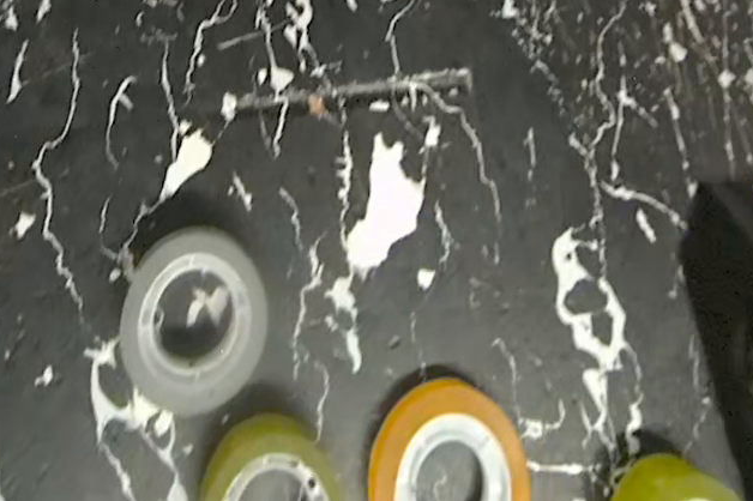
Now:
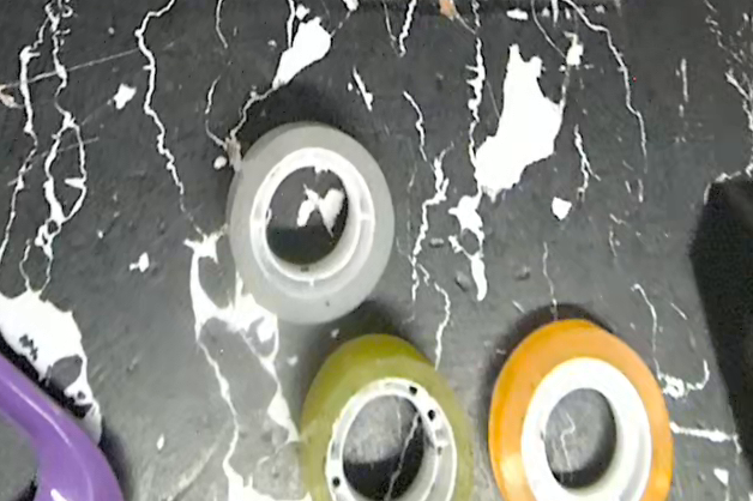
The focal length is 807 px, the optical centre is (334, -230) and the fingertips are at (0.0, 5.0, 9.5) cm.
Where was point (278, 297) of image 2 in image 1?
[168, 393]
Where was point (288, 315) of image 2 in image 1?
[179, 409]
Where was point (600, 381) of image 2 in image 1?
[463, 433]
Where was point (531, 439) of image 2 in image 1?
[404, 493]
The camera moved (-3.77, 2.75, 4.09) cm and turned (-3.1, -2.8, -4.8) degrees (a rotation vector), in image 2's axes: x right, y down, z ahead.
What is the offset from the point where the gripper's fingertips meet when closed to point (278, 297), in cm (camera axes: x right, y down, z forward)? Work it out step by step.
Match in image 1: (168, 393)
Lens distortion: small
With the camera's turn undone = (168, 393) rotated by (3.1, 2.8, 4.8) degrees = (167, 307)
Shift in x = 167 - 278 = -111 px
Pixels from centre = 167 - 334 = -167 px
Depth = (focal length × move right - pixels from centre × move ahead) / shift = (807 × (-3.77) - (-167) × 4.09) / (-111) = (-3042.39 - (-683.03)) / (-111) = -2359.36 / (-111) = 21.3 cm
Right of the camera ≈ -1.4 cm
Down from the camera ≈ 13.1 cm
Offset = (right, down, depth) - fingertips = (-1.4, 13.1, 21.3) - (0.0, 5.0, 9.5) = (-1.4, 8.1, 11.8) cm
If I closed now, would that point be between the fingertips? no
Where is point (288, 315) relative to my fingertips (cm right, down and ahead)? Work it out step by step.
Match in image 1: (179, 409)
Lens distortion: small
With the camera's turn undone = (179, 409) rotated by (3.1, 2.8, 4.8) degrees = (176, 323)
Shift in x = 176 - 288 = -112 px
Pixels from centre = 176 - 334 = -158 px
Depth = (focal length × move right - pixels from centre × move ahead) / shift = (807 × (-3.77) - (-158) × 4.09) / (-112) = (-3042.39 - (-646.22)) / (-112) = -2396.17 / (-112) = 21.4 cm
Right of the camera ≈ -1.2 cm
Down from the camera ≈ 13.6 cm
Offset = (right, down, depth) - fingertips = (-1.2, 13.6, 21.4) - (0.0, 5.0, 9.5) = (-1.2, 8.6, 11.9) cm
If I closed now, would that point be between the fingertips? no
